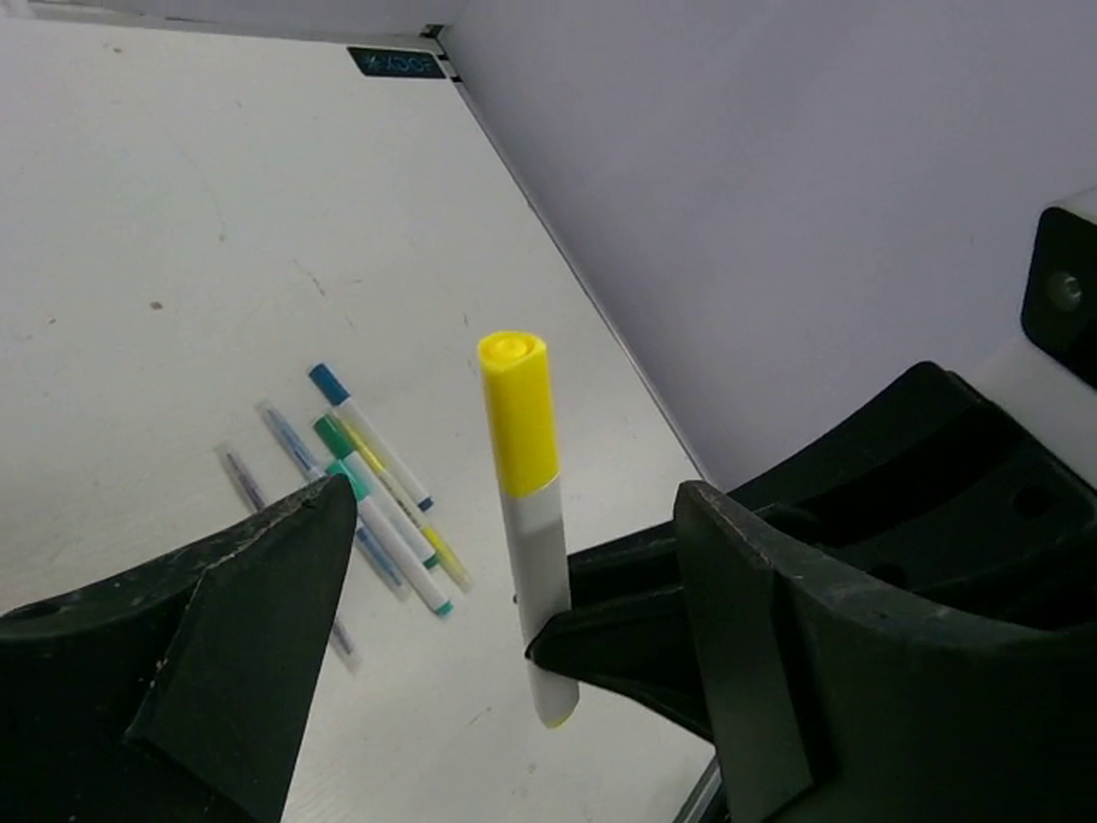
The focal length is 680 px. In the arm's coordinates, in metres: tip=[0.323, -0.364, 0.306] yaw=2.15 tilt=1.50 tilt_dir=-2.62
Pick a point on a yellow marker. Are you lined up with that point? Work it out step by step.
Yellow marker: at (511, 355)
Where the gripper would land if it went straight down: (185, 698)
Offset right in the picture ≈ -0.026 m (measured in the arm's xy plane; from this camera angle, the point appears right of the landing spot)
Offset up in the picture ≈ 0.004 m
Picture right, in the arm's axes = (cos(yaw), sin(yaw)) = (cos(2.15), sin(2.15)) = (-0.547, 0.837)
Picture up, in the arm's axes = (-sin(yaw), cos(yaw)) = (-0.837, -0.547)
Move = offset right × picture right + offset up × picture up = -0.026 × (-0.547, 0.837) + 0.004 × (-0.837, -0.547) = (0.011, -0.024) m
New position = tip + move = (0.323, -0.364) + (0.011, -0.024) = (0.334, -0.388) m
Distance to move = √(0.011² + (-0.024)²) = 0.026 m
Lined up (within 0.02 m)? 0.026 ≥ 0.02, so no
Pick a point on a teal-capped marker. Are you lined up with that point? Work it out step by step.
Teal-capped marker: at (326, 427)
Where the gripper would land if it went straight down: (185, 698)
Offset right in the picture ≈ 0.037 m
Offset up in the picture ≈ 0.170 m
Picture right, in the arm's axes = (cos(yaw), sin(yaw)) = (cos(2.15), sin(2.15)) = (-0.547, 0.837)
Picture up, in the arm's axes = (-sin(yaw), cos(yaw)) = (-0.837, -0.547)
Move = offset right × picture right + offset up × picture up = 0.037 × (-0.547, 0.837) + 0.170 × (-0.837, -0.547) = (-0.163, -0.062) m
New position = tip + move = (0.323, -0.364) + (-0.163, -0.062) = (0.160, -0.426) m
Distance to move = √((-0.163)² + (-0.062)²) = 0.174 m
Lined up (within 0.02 m)? 0.174 ≥ 0.02, so no
